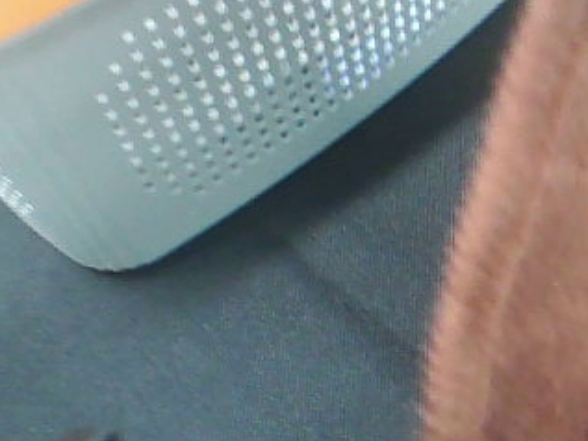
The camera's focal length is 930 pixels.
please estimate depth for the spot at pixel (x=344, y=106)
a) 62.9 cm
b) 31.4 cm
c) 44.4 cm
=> c
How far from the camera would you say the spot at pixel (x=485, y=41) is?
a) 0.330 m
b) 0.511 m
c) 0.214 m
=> b
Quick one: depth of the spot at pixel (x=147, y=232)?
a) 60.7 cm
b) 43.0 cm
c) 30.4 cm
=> b
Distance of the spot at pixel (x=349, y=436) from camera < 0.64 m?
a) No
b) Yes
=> b
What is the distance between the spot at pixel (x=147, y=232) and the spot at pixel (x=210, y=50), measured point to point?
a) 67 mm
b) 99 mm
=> b
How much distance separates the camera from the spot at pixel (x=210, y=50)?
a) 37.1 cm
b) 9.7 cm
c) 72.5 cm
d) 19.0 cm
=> a
